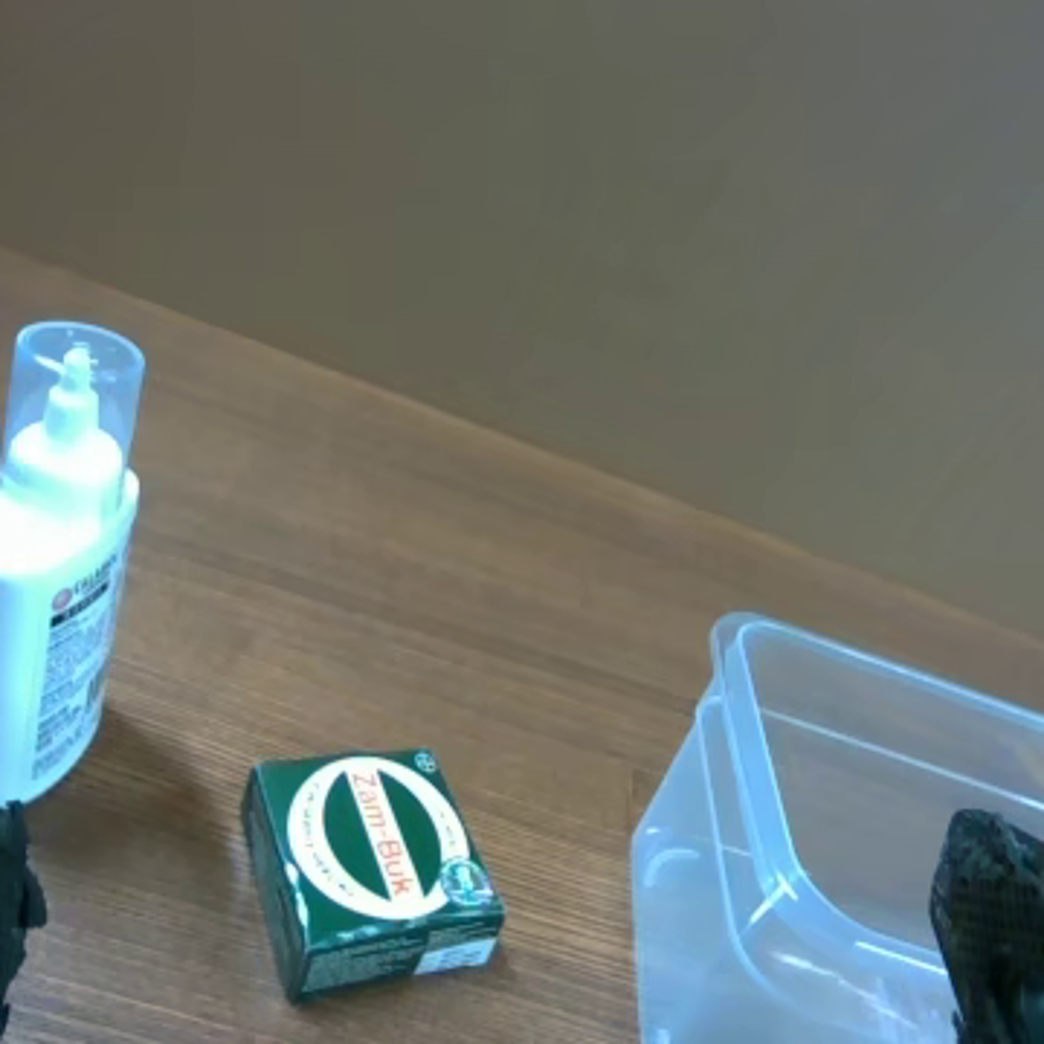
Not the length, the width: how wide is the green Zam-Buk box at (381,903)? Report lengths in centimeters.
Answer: Maybe 6.2 cm.
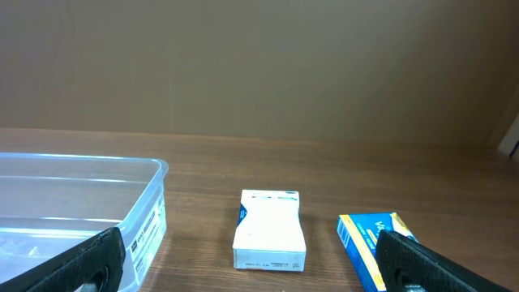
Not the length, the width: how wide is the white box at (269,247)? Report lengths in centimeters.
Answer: Maybe 7.6 cm.
